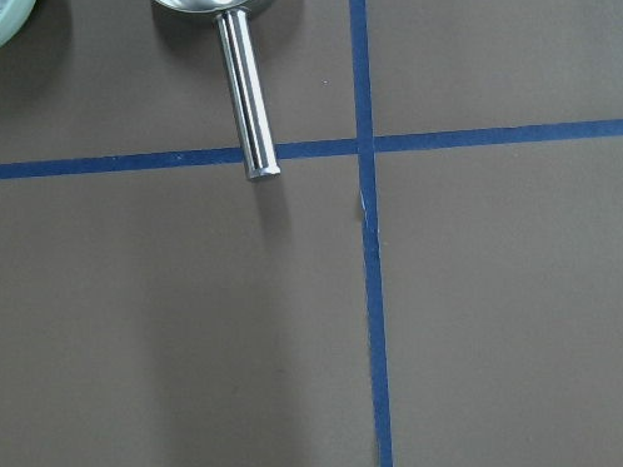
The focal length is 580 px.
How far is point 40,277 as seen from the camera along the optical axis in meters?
0.374

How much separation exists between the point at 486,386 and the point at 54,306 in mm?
279

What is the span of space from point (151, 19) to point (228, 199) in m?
0.126

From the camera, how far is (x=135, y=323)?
1.224ft

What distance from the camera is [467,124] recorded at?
1.166 ft

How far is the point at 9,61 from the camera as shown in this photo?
36.7cm

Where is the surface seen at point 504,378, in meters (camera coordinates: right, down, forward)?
(0.118, 0.089, 0.364)

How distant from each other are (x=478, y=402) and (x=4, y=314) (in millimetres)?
309

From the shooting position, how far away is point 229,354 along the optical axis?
1.218 ft

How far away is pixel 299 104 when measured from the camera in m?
0.360

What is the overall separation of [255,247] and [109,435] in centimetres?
15.6

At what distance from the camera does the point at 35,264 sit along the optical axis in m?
0.374

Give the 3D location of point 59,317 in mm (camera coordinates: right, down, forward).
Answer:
(-164, 55, 375)

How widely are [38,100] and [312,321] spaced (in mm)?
228

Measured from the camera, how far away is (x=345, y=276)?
1.197 ft

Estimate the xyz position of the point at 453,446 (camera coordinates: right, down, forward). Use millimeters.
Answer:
(88, 131, 368)

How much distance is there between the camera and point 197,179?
36.6 cm

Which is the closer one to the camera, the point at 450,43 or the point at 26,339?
the point at 450,43

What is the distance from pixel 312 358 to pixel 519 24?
0.242 meters
